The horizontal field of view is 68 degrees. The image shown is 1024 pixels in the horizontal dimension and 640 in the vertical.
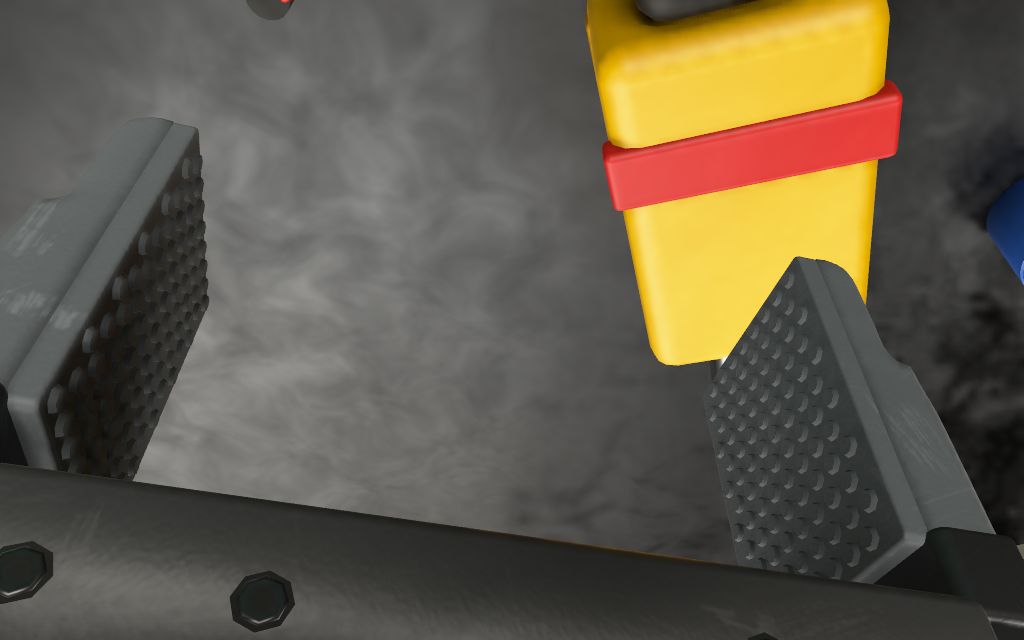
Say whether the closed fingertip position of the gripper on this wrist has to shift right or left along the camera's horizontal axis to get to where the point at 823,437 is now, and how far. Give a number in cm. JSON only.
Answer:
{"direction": "right", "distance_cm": 4.8}

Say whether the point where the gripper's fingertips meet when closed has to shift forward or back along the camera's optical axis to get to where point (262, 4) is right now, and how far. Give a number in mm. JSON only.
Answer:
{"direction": "forward", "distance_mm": 212}

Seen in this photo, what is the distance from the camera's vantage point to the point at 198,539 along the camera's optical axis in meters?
0.061

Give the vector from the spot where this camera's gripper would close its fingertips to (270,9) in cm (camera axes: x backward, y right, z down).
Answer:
(-21.4, -10.6, -13.4)

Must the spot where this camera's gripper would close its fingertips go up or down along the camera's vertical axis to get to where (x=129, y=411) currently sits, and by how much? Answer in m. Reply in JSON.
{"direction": "down", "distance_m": 0.019}

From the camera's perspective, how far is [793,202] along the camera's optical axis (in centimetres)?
38.7

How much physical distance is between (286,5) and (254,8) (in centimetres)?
1.5

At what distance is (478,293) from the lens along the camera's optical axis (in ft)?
1.922

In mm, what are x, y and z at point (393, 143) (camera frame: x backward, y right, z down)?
(-493, -77, -115)

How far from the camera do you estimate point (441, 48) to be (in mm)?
447

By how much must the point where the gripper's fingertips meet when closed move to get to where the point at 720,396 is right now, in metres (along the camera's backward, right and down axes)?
(-0.011, 0.043, 0.021)

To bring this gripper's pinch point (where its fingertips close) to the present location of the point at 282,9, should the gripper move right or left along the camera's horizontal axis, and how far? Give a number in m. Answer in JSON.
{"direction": "left", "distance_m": 0.101}

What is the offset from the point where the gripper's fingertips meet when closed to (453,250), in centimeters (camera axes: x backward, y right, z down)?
(-42.5, -3.9, -4.4)

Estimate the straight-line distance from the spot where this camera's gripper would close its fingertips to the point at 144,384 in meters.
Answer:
0.056

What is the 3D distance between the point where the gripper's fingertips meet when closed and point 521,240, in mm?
420

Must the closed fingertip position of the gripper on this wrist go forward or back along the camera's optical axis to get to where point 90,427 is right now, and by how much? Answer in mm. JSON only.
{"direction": "back", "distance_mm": 44}

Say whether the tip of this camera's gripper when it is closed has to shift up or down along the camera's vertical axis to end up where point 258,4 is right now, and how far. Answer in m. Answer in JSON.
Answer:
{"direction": "up", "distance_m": 0.136}

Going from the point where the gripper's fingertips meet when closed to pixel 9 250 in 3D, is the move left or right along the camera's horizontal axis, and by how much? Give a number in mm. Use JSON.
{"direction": "left", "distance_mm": 53}
